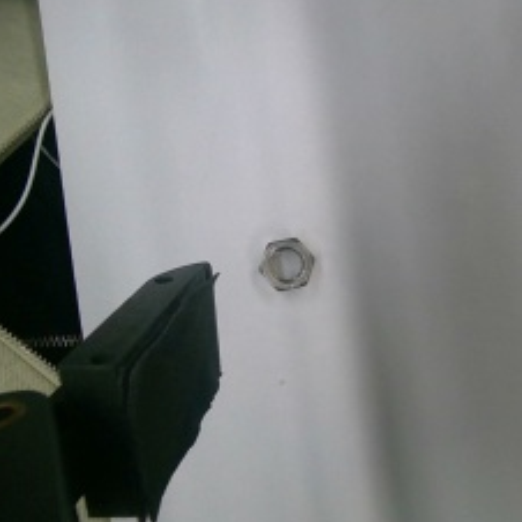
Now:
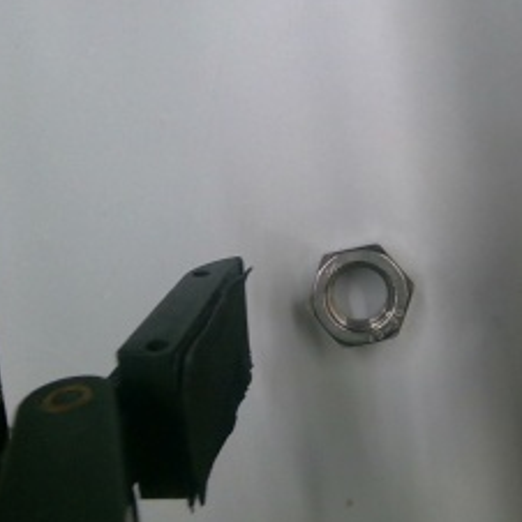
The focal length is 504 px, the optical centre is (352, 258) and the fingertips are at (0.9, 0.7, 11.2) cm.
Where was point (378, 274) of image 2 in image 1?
[295, 253]
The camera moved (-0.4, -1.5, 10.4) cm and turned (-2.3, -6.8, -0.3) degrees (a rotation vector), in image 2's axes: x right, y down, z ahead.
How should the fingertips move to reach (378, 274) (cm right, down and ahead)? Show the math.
In image 1: (295, 253)
Lens distortion: small
Without the rotation = (295, 253) rotated by (2.3, 6.8, 0.3) degrees = (355, 233)
Disparity in y = 233 − 274 = -41 px
Pixels from centre = 233 − 258 = -25 px
Depth = (focal length × move down − pixels from centre × move ahead) / disparity = (504 × (-1.5) − (-25) × 10.4) / (-41) = (-756 − (-260)) / (-41) = -496 / (-41) = 12.1 cm
Right of the camera = (x − centre x) × depth / focal length = (378 − 352) × 12.1 / 504 = 0.6 cm
Down from the camera = (y − centre y) × depth / focal length = (274 − 258) × 12.1 / 504 = 0.4 cm
Offset = (right, down, depth) − fingertips = (0.6, 0.4, 12.1) − (0.9, 0.7, 11.2) = (-0.3, -0.3, 0.9) cm
Between the fingers? maybe
